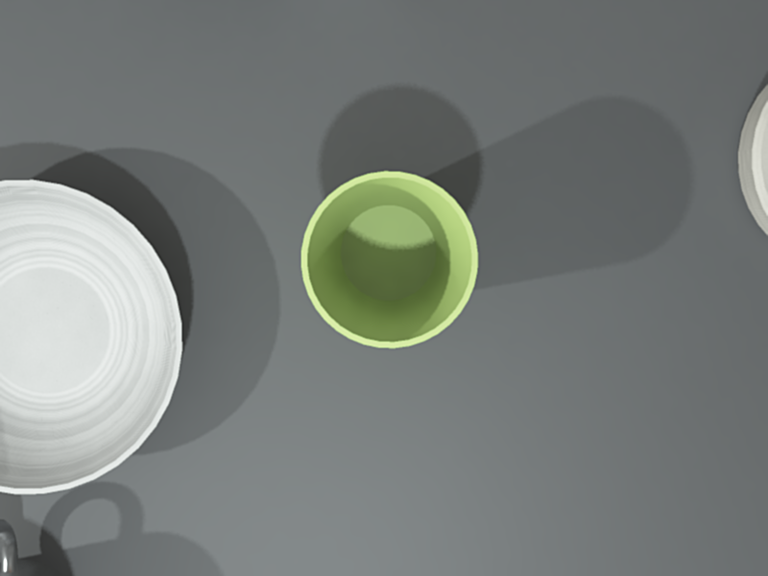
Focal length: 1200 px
Give the depth of the cup at 389,259 relative to the camera. Report lengths in cm. Tell me briefly. Answer: About 72.2 centimetres from the camera.
Give the depth of the spot at pixel 45,569 relative to the camera. Report lengths in cm. Tell me briefly. Answer: About 73.0 centimetres from the camera.
Give the depth of the spot at pixel 409,340 relative to the camera. Report lengths in cm. Tell me briefly. Answer: About 61.7 centimetres from the camera.
Give the depth of the spot at pixel 252,416 relative to the camera. Report lengths in cm. Tell me briefly. Answer: About 73.2 centimetres from the camera.
